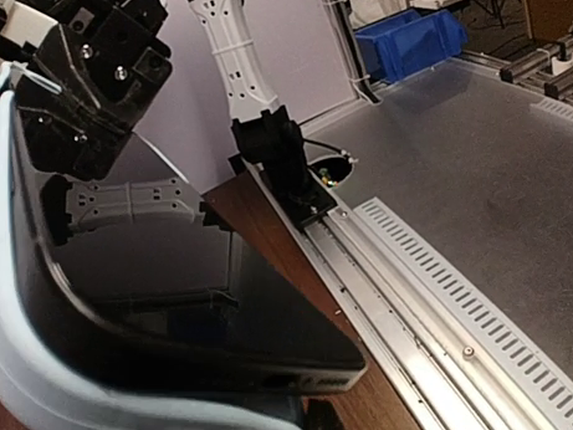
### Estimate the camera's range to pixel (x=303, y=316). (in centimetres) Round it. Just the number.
9

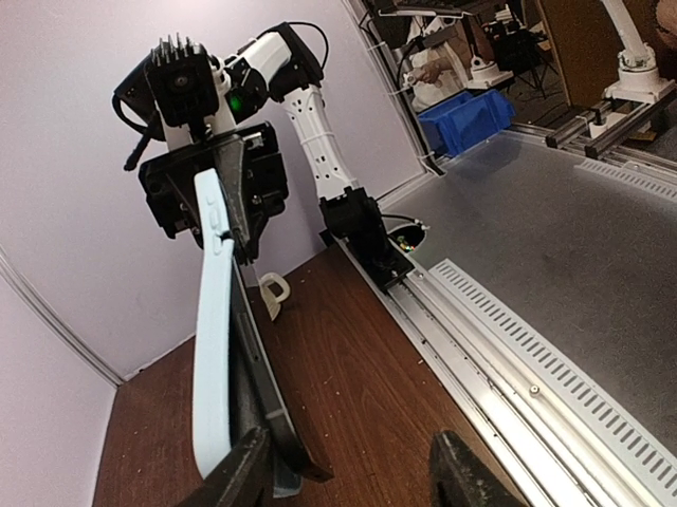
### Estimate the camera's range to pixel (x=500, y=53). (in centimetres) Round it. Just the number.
335

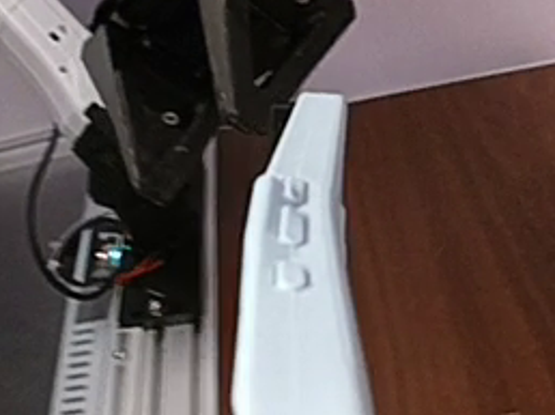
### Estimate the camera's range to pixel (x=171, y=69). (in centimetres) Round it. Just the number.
29

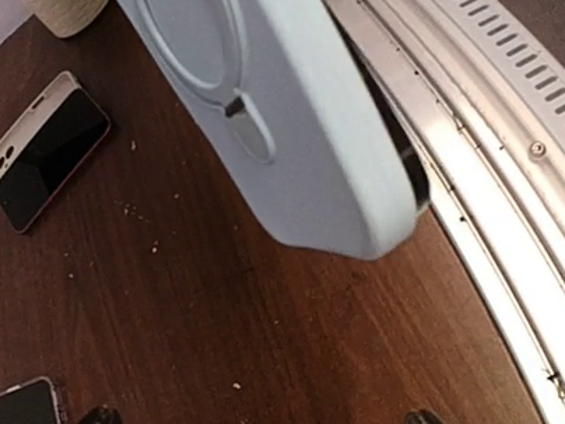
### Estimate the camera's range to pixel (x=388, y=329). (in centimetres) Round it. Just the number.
26

